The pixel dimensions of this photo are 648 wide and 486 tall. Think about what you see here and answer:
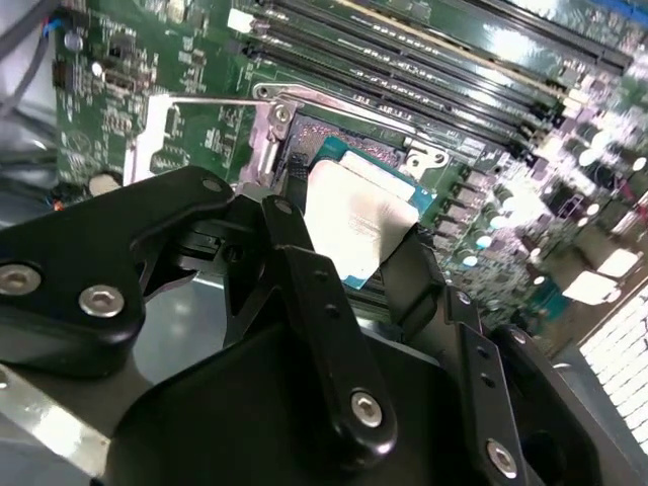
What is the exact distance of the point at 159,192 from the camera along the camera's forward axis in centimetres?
9.0

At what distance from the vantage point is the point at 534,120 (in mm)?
188

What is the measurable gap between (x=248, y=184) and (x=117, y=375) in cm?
7.3

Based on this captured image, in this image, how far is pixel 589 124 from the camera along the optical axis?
19.3 cm

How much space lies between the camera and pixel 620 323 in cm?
20.8

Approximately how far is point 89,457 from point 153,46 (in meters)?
0.178

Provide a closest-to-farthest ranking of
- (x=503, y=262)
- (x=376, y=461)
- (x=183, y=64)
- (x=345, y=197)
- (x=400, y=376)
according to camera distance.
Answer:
(x=376, y=461)
(x=400, y=376)
(x=345, y=197)
(x=183, y=64)
(x=503, y=262)

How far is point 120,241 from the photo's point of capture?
7.3cm

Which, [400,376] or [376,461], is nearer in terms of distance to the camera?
[376,461]

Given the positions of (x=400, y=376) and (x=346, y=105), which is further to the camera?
(x=346, y=105)

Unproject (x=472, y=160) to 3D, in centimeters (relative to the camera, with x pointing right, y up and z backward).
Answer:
(7.7, 4.1, -20.6)

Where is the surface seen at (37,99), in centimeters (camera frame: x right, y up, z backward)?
(-15.1, 7.5, -21.1)

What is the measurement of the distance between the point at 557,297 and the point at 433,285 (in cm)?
16.3

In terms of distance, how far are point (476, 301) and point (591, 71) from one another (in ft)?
0.467

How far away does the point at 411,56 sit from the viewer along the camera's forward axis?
0.583 feet

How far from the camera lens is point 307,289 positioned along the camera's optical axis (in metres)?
0.080

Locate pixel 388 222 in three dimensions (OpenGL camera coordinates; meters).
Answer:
(0.024, 0.007, -0.148)

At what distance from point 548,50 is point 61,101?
0.231 meters

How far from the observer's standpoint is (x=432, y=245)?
14.5 centimetres

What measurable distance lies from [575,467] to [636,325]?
0.160 meters

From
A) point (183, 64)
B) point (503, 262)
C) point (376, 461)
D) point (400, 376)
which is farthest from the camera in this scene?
point (503, 262)

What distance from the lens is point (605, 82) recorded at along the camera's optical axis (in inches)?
7.16

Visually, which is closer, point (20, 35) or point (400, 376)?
point (400, 376)
